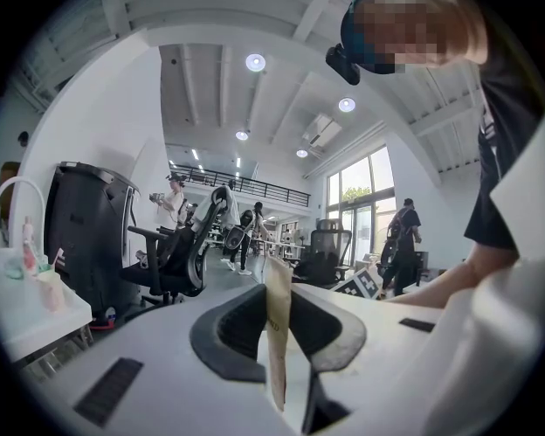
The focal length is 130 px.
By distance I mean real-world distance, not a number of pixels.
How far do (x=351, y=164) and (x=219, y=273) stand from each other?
5862 millimetres

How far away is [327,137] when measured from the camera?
4.38 meters

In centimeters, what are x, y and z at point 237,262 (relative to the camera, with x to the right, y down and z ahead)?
(-97.2, 122.8, 345.0)

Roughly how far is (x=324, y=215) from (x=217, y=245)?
191.10 inches

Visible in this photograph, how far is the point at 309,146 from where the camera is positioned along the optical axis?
5.18 meters

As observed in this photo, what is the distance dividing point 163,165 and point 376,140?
6409 millimetres

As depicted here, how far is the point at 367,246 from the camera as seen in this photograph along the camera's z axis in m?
3.70

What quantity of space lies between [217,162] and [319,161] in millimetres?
5151

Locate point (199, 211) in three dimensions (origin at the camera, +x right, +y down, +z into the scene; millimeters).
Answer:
(-511, -49, 853)

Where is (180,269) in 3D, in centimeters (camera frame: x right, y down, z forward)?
(-63.4, 35.6, 76.5)

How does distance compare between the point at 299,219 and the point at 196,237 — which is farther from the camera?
the point at 299,219

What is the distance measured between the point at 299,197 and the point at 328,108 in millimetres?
4012

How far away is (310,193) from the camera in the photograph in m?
6.51

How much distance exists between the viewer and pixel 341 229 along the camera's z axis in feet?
4.51

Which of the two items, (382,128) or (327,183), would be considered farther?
(327,183)

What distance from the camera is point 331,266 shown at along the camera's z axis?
1.29 m

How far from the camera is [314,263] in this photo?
4.236ft

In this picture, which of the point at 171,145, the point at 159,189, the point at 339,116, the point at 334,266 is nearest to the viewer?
the point at 334,266

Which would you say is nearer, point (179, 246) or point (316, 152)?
point (179, 246)

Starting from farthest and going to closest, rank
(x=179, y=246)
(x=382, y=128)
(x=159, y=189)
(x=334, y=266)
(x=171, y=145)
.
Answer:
(x=171, y=145) > (x=382, y=128) > (x=159, y=189) > (x=334, y=266) > (x=179, y=246)

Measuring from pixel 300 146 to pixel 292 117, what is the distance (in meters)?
1.58

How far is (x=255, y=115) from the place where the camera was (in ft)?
15.38

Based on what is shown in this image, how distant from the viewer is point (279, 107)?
13.707 feet
